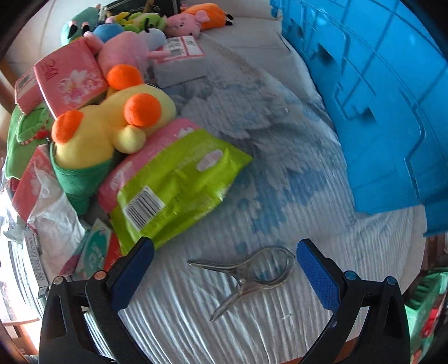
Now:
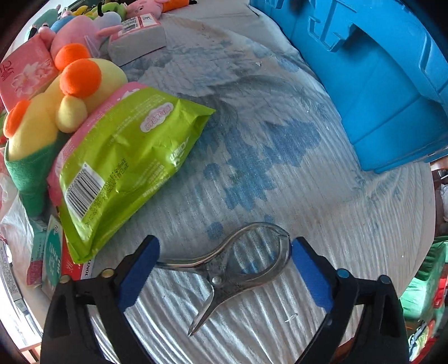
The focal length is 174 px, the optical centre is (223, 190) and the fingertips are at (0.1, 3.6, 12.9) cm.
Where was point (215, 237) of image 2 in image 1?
[241, 253]
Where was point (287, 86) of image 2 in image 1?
[307, 135]
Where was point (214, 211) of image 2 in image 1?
[242, 234]
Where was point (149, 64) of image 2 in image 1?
[193, 94]
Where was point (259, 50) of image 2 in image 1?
[289, 96]
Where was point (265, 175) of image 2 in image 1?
[281, 211]
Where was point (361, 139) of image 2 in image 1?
[360, 187]
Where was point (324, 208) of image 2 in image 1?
[320, 239]
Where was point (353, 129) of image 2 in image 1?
[354, 178]
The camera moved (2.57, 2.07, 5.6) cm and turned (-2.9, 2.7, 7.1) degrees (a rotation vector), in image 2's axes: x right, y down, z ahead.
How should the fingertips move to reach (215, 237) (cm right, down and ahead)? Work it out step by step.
Match in image 1: (241, 253)
Lens distortion: too large to triangulate
Estimated depth ≈ 13.7 cm
Right of the camera = (x - centre x) × depth / focal length = (215 - 223) × 13.7 / 174 = -0.6 cm
Down from the camera = (y - centre y) × depth / focal length = (237 - 190) × 13.7 / 174 = 3.7 cm
From the fingertips = (right, down, depth) - fingertips = (-0.6, 3.7, 13.7) - (0.1, 3.6, 12.9) = (-0.7, 0.1, 0.8) cm
Between the fingers? maybe
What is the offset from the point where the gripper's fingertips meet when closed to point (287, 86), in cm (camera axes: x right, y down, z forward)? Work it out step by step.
Match in image 1: (307, 135)
Lens distortion: too large to triangulate
Estimated depth ≈ 17.8 cm
Right of the camera ≈ 8.1 cm
Down from the camera ≈ -13.0 cm
From the fingertips = (right, down, depth) - fingertips = (8.1, -13.0, 17.8) - (0.1, 3.6, 12.9) = (8.0, -16.6, 4.9) cm
Between the fingers? no
